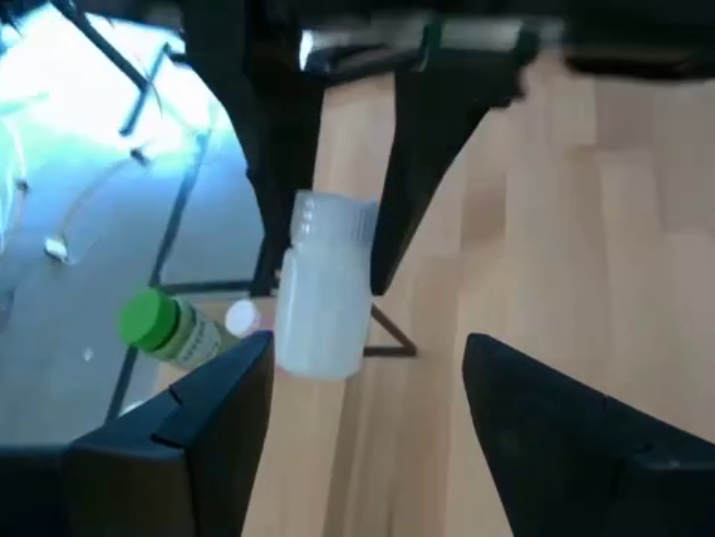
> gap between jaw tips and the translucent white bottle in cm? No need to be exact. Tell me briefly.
Distance is 5 centimeters.
